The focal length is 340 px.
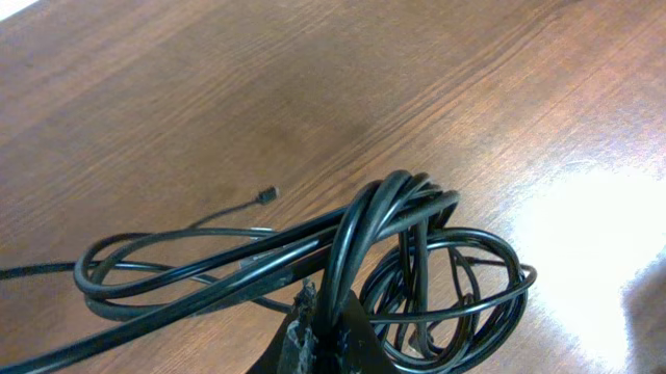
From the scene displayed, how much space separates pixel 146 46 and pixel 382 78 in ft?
0.886

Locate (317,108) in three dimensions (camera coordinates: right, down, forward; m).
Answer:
(-0.017, -0.084, 0.358)

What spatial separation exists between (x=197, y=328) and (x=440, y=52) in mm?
376

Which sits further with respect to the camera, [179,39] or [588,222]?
[179,39]

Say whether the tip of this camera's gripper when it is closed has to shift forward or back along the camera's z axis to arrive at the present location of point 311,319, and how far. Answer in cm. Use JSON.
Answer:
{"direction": "back", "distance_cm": 2.1}

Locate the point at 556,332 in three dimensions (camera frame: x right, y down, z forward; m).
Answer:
(0.197, 0.128, 0.295)

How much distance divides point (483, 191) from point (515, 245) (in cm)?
5.8

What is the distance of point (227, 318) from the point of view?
297 mm

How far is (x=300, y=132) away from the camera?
350mm

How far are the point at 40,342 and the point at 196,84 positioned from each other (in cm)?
27.9

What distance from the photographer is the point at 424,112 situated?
1.173ft

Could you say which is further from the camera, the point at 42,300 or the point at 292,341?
the point at 42,300

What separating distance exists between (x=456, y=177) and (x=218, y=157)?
24.0 centimetres

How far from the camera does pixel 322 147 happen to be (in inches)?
13.59

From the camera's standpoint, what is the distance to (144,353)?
0.288 meters

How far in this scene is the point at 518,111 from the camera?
358mm

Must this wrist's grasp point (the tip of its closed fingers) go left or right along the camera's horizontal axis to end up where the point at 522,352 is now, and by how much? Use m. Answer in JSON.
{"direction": "right", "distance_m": 0.165}

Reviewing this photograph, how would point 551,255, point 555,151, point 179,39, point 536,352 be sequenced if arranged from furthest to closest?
1. point 179,39
2. point 555,151
3. point 551,255
4. point 536,352

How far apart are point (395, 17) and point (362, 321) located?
1.313ft

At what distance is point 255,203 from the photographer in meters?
0.328

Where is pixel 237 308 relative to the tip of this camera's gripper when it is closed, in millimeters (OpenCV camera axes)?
(-84, 73, 204)

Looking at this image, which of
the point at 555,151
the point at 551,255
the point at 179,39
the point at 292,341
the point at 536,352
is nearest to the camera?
the point at 292,341

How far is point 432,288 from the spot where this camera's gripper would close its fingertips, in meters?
0.236

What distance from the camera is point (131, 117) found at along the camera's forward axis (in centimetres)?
35.4

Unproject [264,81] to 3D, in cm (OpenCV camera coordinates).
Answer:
(-7.5, -11.6, 36.8)

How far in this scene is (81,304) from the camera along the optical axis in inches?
11.80

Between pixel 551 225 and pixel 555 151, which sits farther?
pixel 555 151
